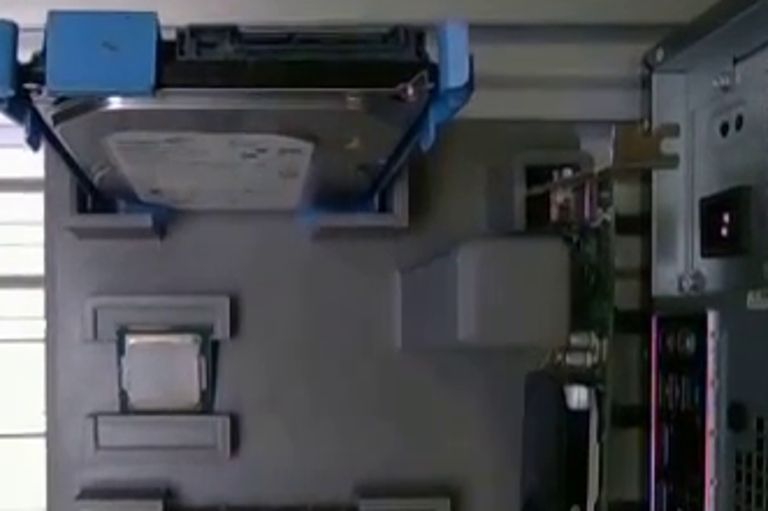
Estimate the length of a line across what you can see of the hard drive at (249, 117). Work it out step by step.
Physical size ≈ 11.4 cm
Opposite edges: (12, 117), (451, 117)
Size in pixels = 451 − 12 = 439 px
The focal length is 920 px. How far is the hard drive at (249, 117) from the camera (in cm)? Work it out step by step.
Depth = focal length × physical size / size in pixels = 920 × 11.4 / 439 = 23.9 cm
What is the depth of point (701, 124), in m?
0.356
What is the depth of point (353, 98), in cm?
22.6
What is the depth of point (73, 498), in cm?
36.9
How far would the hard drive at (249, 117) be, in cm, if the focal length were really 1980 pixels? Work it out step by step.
Depth = focal length × physical size / size in pixels = 1980 × 11.4 / 439 = 51.4 cm
